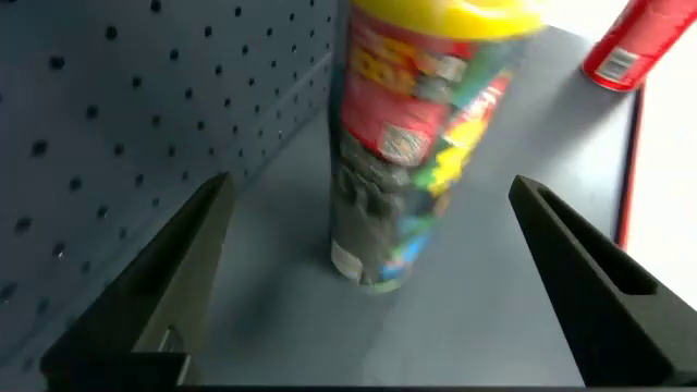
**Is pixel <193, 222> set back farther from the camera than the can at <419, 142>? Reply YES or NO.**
NO.

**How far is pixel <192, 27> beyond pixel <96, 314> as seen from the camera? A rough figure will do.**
12 cm.

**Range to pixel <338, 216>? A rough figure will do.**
20 cm.

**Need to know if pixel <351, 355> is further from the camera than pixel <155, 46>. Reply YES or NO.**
YES.

